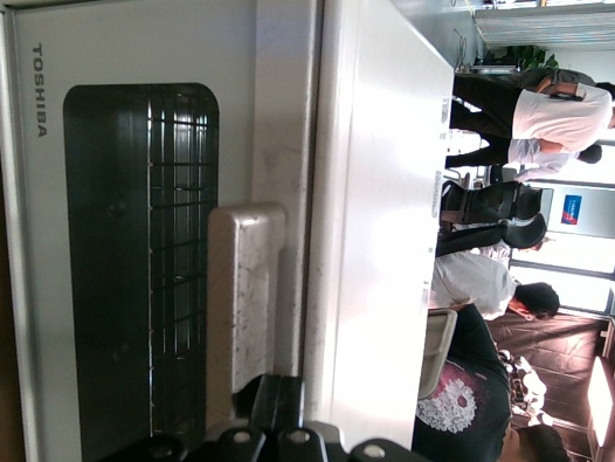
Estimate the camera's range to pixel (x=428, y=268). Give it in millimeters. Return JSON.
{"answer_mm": 305}
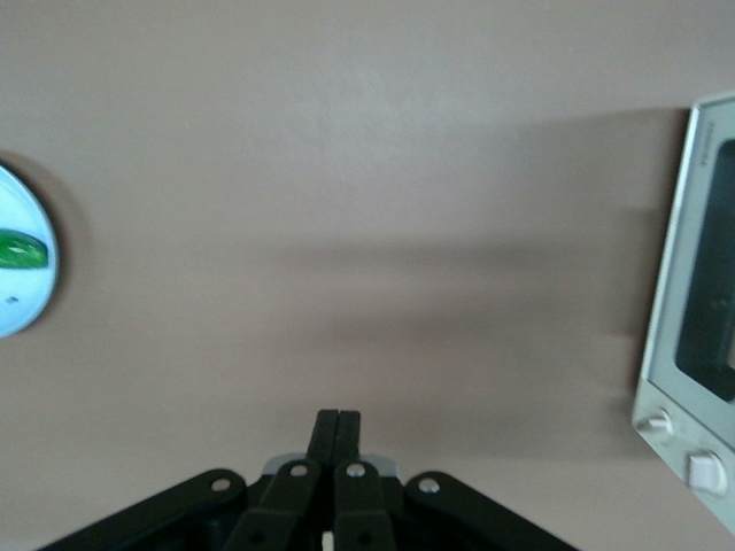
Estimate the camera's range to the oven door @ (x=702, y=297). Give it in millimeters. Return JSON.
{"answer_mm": 435}
